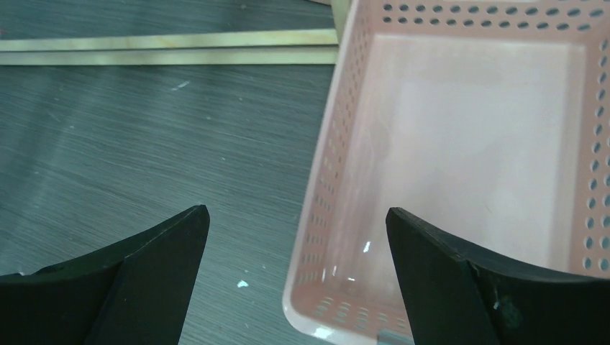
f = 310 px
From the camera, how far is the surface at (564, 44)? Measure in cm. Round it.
I'd say 28cm.
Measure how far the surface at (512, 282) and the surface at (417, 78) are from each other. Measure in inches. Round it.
Close to 11in.
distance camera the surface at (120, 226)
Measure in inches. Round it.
14in, roughly.
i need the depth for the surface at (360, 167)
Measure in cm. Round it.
30cm, roughly.
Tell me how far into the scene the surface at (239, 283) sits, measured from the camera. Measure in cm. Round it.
Estimated at 30cm.
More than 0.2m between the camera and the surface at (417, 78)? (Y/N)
Y
